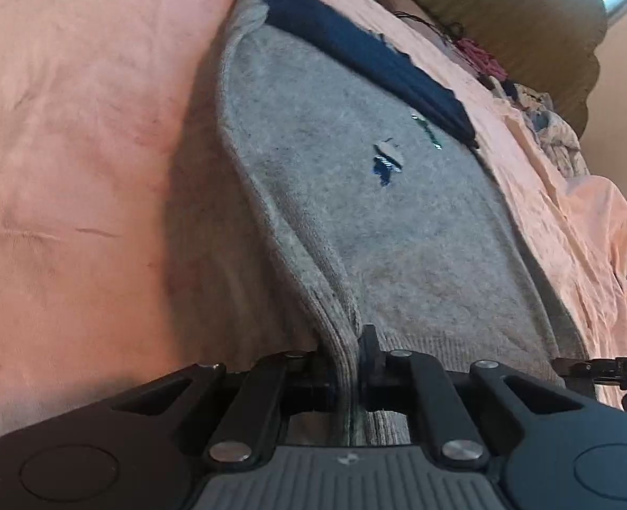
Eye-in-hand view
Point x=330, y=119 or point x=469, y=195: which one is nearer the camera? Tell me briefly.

Of point x=330, y=119 and point x=469, y=195, the camera is closer to point x=330, y=119.

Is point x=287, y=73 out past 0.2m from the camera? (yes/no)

yes

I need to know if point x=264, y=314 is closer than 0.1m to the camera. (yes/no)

no

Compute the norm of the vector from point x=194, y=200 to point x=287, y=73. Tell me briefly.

The distance from point x=194, y=200 to point x=287, y=73 is 0.158m.

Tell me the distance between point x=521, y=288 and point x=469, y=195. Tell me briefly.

Measured point to point, point x=521, y=288 and point x=469, y=195 are 0.111m apart.

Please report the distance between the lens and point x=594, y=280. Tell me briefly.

Relative to the camera, point x=594, y=280 sits at a depth of 0.580m.

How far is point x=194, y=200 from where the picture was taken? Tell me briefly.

Point x=194, y=200 has a depth from the camera of 0.173m.

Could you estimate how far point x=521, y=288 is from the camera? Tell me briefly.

In camera coordinates, point x=521, y=288 has a depth of 0.345m.

